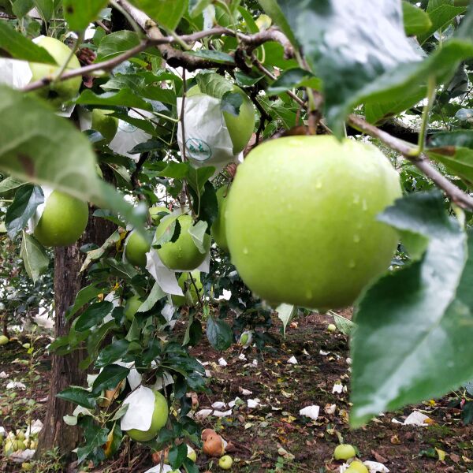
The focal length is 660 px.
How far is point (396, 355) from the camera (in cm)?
26.2
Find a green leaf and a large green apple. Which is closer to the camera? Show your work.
Green leaf: at (413, 318), depth ≈ 26.6 cm
Large green apple: at (311, 219), depth ≈ 29.8 cm
Compare the depths: 26.6 < 29.8
Answer: green leaf
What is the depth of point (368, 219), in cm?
30.1
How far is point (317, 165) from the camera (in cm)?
30.0
